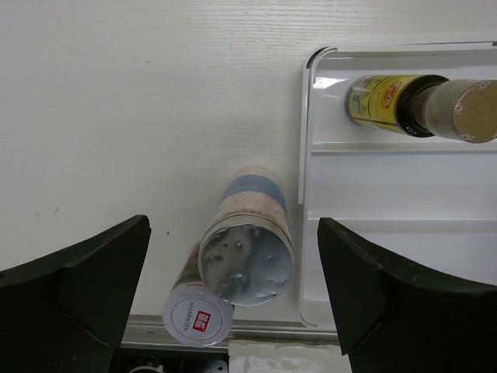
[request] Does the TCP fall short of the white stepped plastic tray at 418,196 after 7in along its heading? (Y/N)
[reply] N
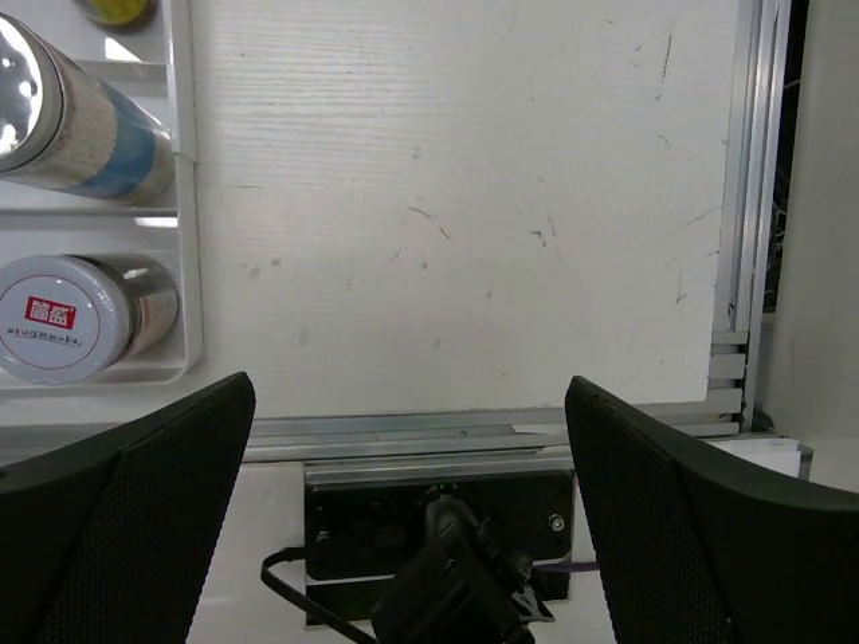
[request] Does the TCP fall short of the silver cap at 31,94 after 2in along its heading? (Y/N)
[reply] Y
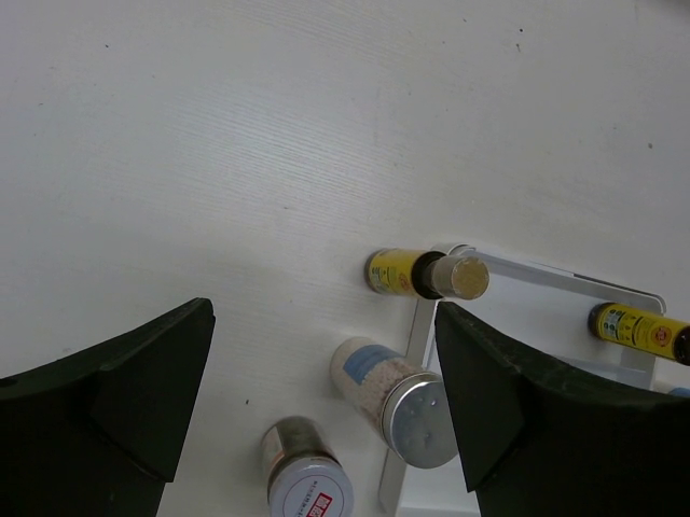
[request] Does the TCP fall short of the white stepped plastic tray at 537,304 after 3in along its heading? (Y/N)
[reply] Y
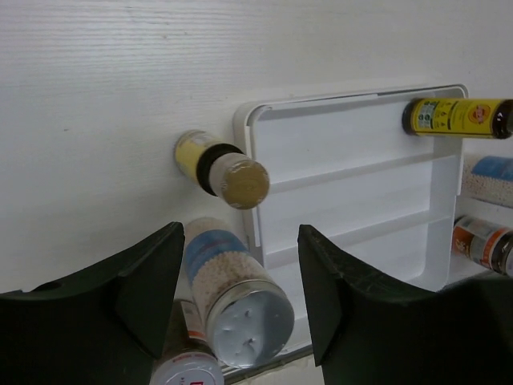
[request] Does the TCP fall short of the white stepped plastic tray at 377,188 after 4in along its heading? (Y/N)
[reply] Y
